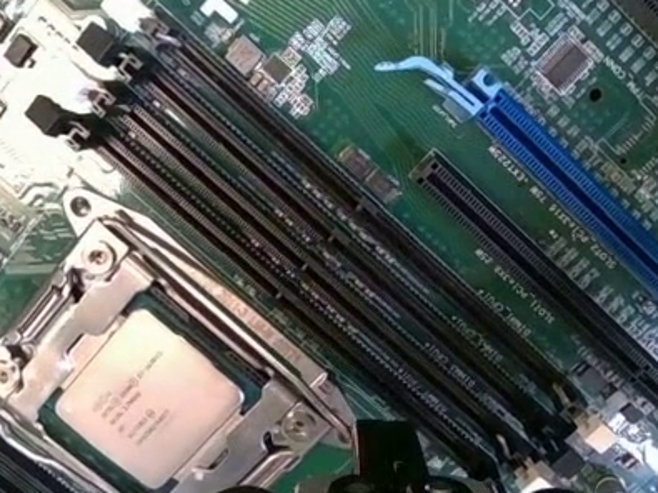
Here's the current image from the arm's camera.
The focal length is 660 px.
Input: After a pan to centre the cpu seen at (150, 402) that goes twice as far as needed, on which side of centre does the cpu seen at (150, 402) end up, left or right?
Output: Right.
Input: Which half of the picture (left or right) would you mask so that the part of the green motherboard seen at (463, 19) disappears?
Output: Right.
